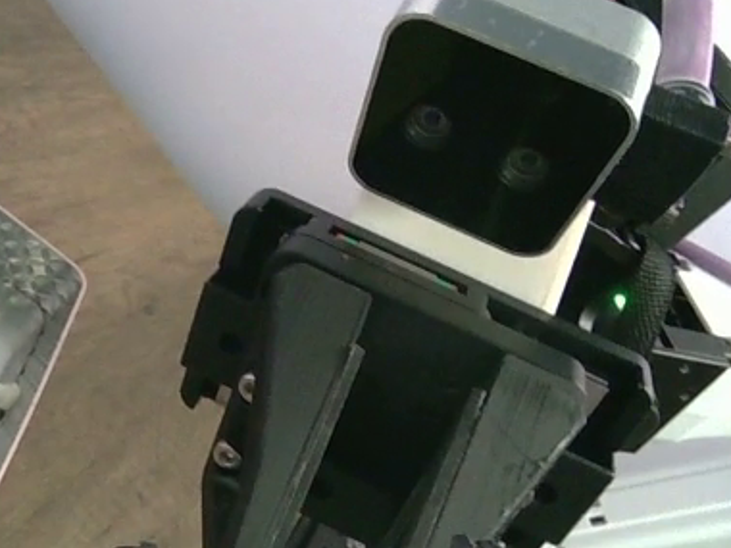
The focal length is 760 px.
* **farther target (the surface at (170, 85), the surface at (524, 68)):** The surface at (170, 85).
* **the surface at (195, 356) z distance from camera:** 7.4 in.
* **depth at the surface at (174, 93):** 29.0 in.
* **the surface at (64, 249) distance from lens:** 20.4 in.
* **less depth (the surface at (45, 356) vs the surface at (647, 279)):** The surface at (647, 279).
